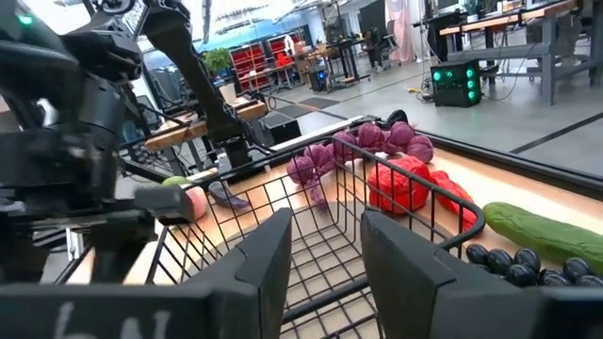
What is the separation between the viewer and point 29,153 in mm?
219

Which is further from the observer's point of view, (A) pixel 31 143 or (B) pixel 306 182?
(B) pixel 306 182

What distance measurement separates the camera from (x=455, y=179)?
473 mm

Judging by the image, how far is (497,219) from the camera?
0.322 m

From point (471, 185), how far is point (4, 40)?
52.7 centimetres

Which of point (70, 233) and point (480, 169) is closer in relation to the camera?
point (480, 169)

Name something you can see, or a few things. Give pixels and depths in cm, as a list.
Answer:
- basket [311, 254]: 40.1 cm

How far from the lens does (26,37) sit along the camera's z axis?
0.218m

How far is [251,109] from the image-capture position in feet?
6.989

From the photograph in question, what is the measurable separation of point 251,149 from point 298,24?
4865 mm

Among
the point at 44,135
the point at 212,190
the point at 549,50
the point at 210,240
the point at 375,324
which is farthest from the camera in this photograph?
the point at 549,50

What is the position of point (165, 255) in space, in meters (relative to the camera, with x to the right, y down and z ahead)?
(-0.231, 0.149, 0.512)

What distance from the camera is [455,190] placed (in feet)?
1.329

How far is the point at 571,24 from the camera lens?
9.404 feet

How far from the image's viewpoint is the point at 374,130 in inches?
23.82

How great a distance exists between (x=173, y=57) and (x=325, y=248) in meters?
0.457

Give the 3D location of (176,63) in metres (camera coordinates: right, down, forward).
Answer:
(-0.241, -0.206, 0.584)

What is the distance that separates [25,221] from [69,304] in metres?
0.264
